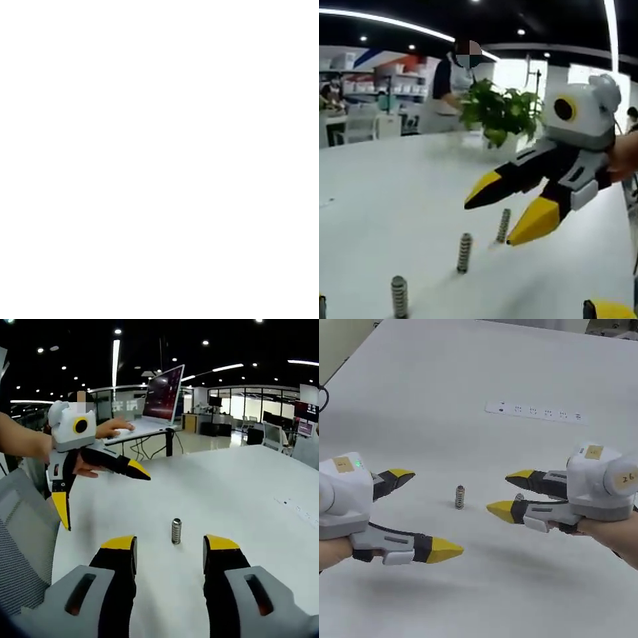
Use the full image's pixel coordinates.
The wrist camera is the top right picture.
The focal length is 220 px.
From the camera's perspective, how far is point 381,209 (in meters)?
0.40

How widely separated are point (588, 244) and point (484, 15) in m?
4.64

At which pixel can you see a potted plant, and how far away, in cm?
[502,111], 83.9 cm

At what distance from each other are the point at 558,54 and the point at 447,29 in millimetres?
2605

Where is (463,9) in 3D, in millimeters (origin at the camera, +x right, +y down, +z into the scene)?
(-215, -2986, 3673)

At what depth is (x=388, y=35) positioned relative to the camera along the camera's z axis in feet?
14.09

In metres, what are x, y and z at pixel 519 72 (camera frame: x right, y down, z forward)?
(1.009, -2.150, 5.085)

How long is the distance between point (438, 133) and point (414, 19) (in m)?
3.93

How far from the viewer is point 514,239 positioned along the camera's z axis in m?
0.16

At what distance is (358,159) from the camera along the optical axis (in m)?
0.74

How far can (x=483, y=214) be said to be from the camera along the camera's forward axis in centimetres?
43.8

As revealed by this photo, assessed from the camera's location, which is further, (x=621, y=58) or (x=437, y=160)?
(x=621, y=58)

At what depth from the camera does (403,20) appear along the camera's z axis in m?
3.98

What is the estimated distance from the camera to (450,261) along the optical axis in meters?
0.28

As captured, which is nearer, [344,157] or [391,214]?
[391,214]

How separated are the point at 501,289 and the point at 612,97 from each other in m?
0.25

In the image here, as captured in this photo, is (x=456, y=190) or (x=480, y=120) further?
(x=480, y=120)

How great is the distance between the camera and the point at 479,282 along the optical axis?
0.817ft
